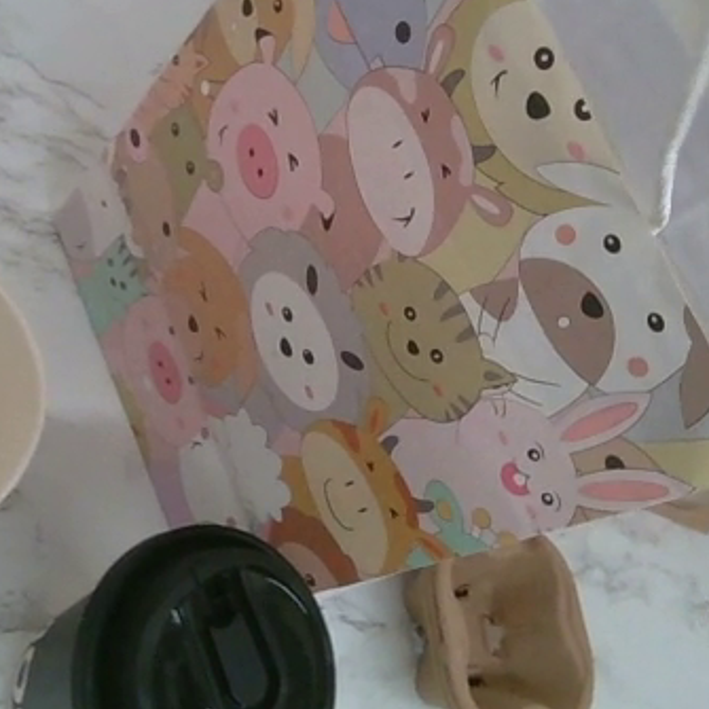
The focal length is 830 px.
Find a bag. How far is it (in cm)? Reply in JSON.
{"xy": [405, 335], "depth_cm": 25.1}
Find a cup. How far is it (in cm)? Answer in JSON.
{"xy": [178, 695], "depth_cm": 22.9}
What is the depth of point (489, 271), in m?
0.223
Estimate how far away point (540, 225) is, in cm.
20.9
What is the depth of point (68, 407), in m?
0.379
